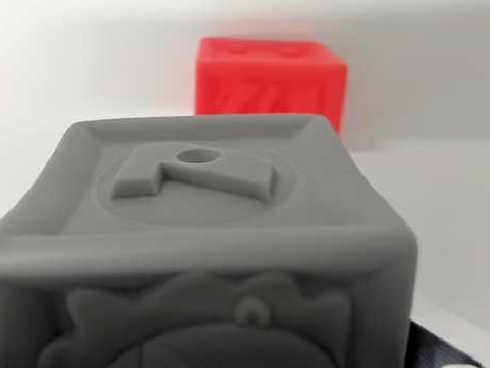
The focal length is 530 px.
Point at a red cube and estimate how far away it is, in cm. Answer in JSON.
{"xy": [243, 75], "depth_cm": 18.9}
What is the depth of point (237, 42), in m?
0.231
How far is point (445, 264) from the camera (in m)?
0.266
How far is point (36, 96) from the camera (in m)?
0.244
